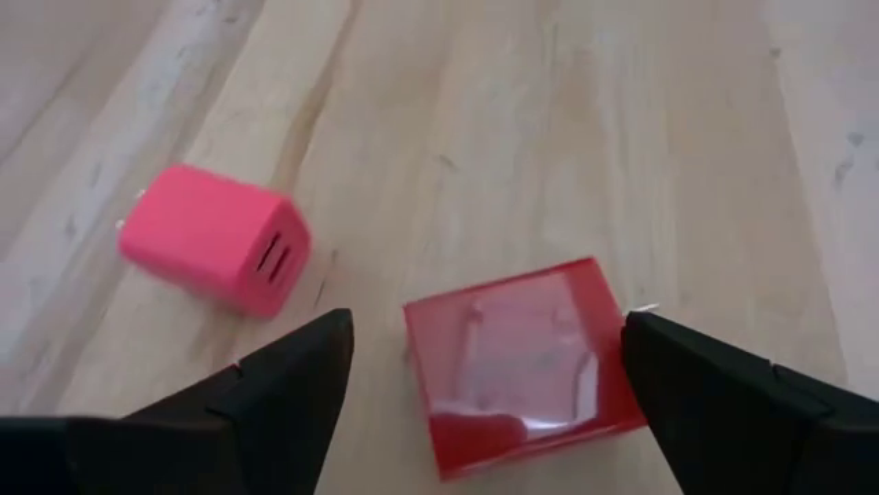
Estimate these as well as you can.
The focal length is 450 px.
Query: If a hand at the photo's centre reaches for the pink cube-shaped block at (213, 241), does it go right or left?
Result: left
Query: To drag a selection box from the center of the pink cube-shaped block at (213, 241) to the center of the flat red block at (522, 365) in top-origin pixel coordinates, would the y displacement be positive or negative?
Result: positive
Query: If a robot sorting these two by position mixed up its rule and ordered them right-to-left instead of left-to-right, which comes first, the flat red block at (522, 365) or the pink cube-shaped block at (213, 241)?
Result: the flat red block
